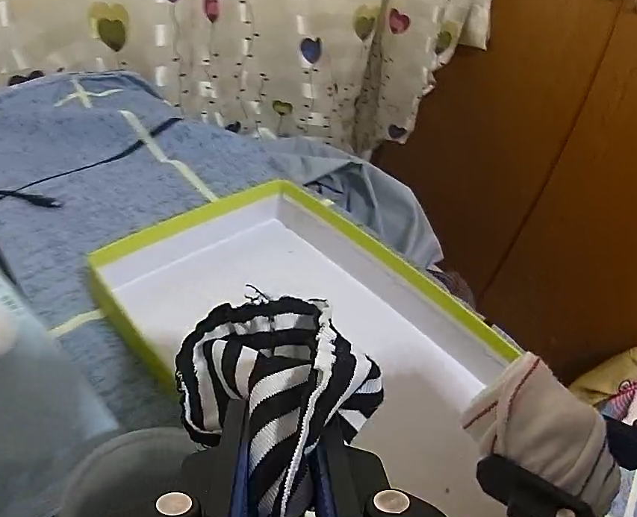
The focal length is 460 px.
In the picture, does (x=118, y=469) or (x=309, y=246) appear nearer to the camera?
(x=118, y=469)

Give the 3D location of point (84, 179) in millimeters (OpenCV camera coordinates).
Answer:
(-188, -68, 335)

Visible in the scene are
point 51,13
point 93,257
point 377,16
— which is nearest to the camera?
point 93,257

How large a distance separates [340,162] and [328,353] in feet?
2.020

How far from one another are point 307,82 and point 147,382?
0.656 meters

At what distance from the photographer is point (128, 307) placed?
249mm

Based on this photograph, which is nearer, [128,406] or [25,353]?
[25,353]

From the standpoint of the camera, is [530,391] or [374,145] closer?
[530,391]

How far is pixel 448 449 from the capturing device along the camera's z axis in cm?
22.4

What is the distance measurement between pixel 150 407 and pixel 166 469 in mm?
77

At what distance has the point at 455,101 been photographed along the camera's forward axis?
915 millimetres

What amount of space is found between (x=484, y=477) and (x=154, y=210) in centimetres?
27.7

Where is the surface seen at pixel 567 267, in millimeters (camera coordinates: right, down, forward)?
(522, 9, 859)

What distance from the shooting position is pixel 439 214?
1054 millimetres

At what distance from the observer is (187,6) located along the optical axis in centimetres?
52.1

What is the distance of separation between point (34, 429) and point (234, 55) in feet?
2.222

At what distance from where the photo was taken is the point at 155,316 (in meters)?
0.249

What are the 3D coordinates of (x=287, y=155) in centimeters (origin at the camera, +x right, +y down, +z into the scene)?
(-4.8, -16.5, 72.0)

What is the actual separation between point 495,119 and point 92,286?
33.78 inches

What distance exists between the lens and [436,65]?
32.61 inches

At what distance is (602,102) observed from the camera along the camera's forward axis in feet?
2.295

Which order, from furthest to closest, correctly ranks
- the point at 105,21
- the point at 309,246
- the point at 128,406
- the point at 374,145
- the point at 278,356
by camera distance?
the point at 374,145 → the point at 105,21 → the point at 309,246 → the point at 128,406 → the point at 278,356

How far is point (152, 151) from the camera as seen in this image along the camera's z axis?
37.5 centimetres
